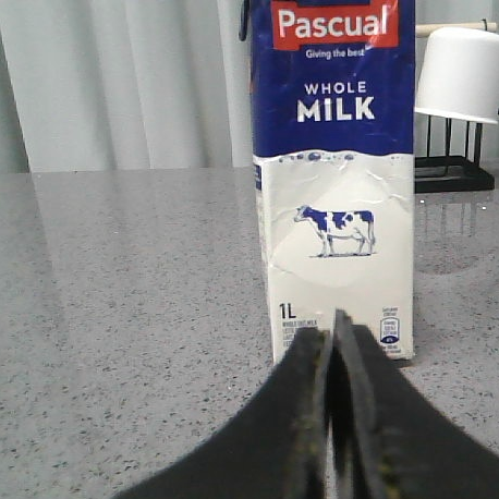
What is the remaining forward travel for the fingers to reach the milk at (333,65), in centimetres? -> about 15.3 centimetres
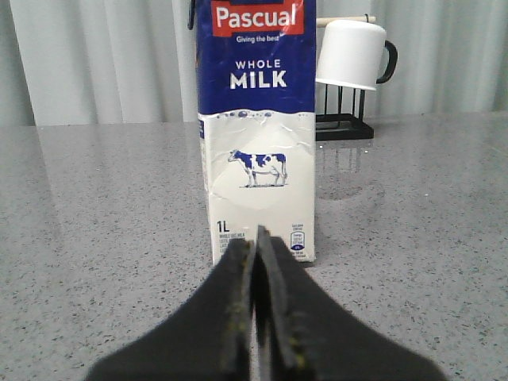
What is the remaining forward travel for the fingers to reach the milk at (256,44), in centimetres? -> about 15.4 centimetres
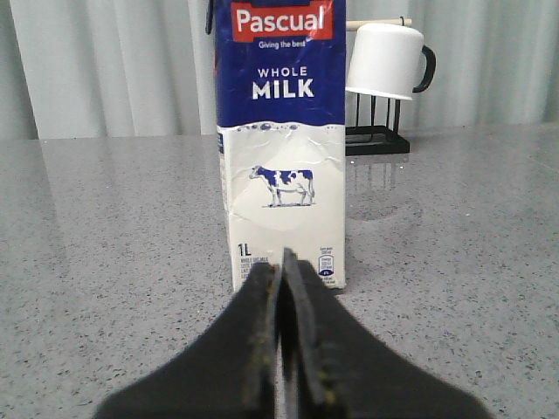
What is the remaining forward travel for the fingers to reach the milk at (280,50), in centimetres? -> about 15.5 centimetres
